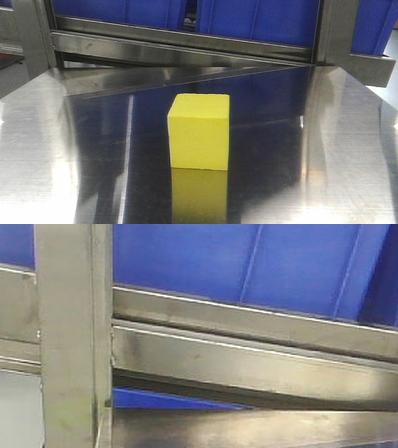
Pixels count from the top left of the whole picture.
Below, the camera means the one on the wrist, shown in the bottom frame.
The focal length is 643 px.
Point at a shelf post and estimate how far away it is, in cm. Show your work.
Location: (71, 328)
Opposite edges: (41, 341), (110, 339)
Size in the image = √((110 - 41)² + (341 - 339)²) = 69 px
True size ≈ 6.4 cm
Depth = focal length × true size / size in the image = 643 × 6.4 / 69 = 59.6 cm
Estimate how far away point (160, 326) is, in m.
0.62
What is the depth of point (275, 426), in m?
0.56
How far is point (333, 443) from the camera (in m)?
0.54
